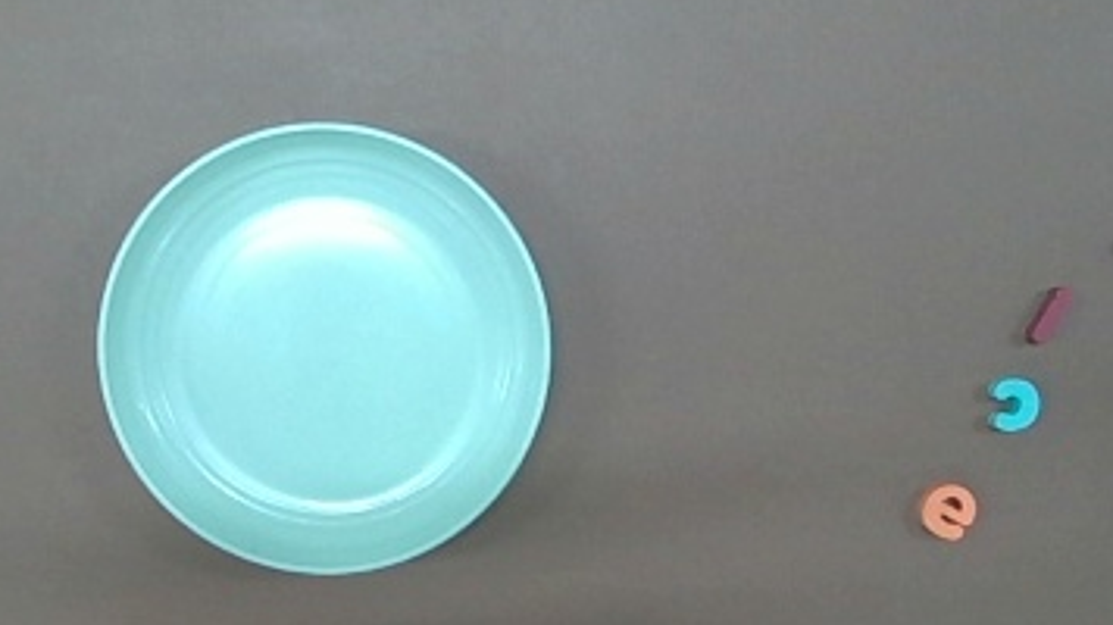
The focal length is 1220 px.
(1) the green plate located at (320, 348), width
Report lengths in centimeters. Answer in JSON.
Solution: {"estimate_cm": 19.6}
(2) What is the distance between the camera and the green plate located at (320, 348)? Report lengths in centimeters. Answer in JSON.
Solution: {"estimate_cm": 54.8}
